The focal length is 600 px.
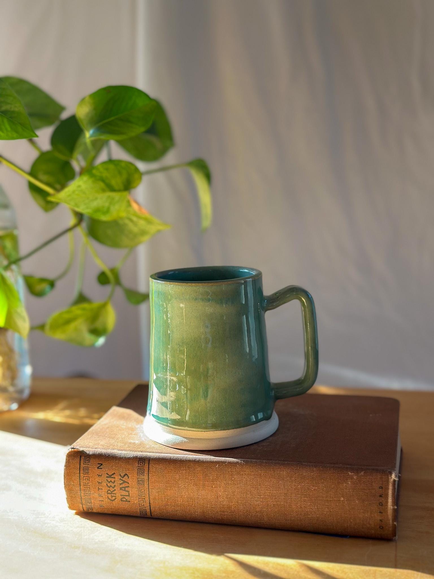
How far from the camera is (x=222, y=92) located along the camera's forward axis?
40.8 inches

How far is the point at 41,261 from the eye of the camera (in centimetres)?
115

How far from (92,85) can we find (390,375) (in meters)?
0.76

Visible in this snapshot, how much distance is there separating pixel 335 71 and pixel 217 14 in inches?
8.8

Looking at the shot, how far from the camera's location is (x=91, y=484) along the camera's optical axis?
48 centimetres

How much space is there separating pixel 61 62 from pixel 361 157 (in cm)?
57

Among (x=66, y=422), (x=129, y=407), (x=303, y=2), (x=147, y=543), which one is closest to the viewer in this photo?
(x=147, y=543)

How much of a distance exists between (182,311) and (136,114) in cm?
22

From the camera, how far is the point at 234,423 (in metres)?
0.47

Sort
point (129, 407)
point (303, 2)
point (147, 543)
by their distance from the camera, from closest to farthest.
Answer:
point (147, 543), point (129, 407), point (303, 2)

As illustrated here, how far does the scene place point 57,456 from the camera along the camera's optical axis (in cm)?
60

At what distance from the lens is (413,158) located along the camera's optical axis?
1003 mm

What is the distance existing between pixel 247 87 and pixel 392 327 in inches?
19.4

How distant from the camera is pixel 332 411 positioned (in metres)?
0.56

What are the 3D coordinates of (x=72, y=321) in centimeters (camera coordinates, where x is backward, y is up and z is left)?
(-69, -4, 17)

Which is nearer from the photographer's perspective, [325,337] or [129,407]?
[129,407]

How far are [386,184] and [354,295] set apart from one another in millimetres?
200

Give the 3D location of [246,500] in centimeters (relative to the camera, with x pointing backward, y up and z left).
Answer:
(-45, -16, -2)

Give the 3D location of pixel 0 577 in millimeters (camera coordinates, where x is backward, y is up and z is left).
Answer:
(-407, -197, 148)

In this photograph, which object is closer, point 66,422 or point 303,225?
point 66,422

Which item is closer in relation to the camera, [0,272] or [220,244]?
[0,272]

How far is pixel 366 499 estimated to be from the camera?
43 centimetres

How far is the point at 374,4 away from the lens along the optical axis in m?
0.97
